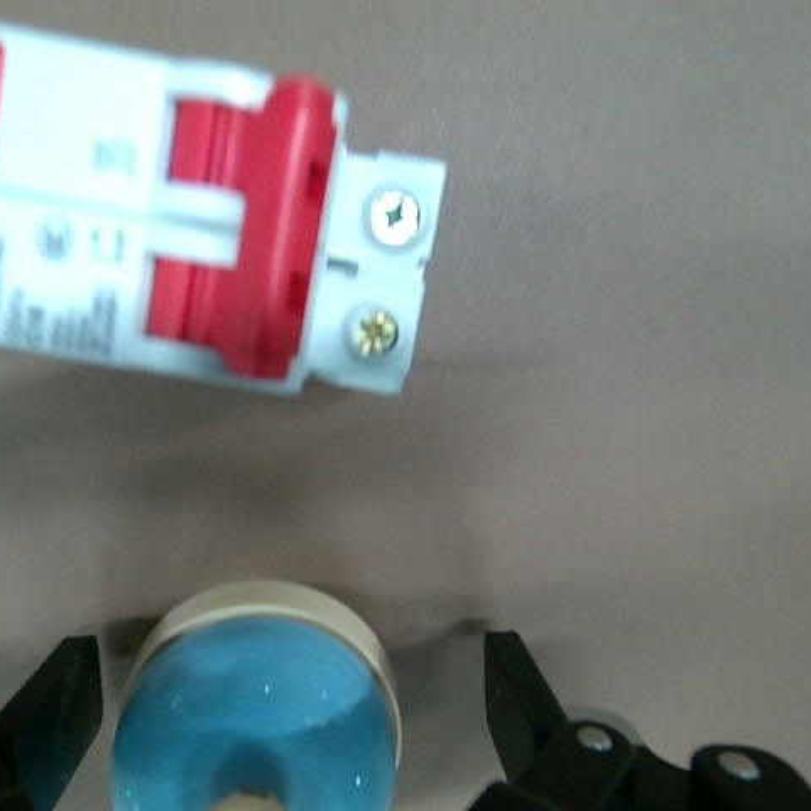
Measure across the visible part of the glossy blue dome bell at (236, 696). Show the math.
Real size ~ 5.4 cm
Edge pixels: (124, 696), (396, 696)
Size in pixels = 396 - 124 = 272 px
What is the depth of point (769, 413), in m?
0.147
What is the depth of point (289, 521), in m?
0.147
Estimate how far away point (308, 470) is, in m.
0.145
